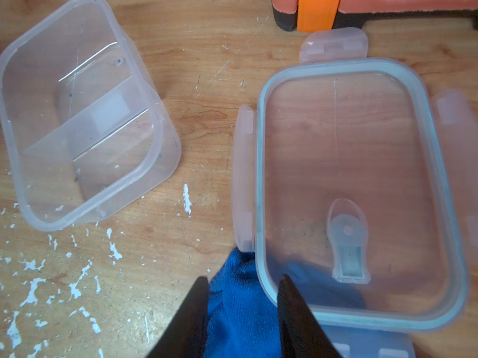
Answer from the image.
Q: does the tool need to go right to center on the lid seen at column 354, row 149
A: Yes.
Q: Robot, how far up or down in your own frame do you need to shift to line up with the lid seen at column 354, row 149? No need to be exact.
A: Up: 2 centimeters.
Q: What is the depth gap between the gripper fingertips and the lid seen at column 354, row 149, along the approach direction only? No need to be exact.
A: 12 centimeters.
